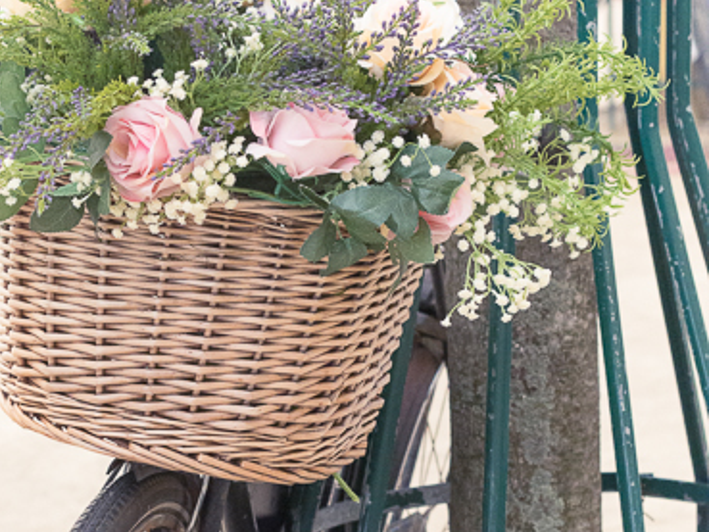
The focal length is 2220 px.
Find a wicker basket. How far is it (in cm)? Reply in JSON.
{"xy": [198, 344], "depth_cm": 192.7}
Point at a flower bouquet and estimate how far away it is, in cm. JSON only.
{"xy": [218, 150], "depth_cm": 183.6}
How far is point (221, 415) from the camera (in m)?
1.95
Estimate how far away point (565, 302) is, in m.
2.32
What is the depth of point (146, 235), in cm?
192.8
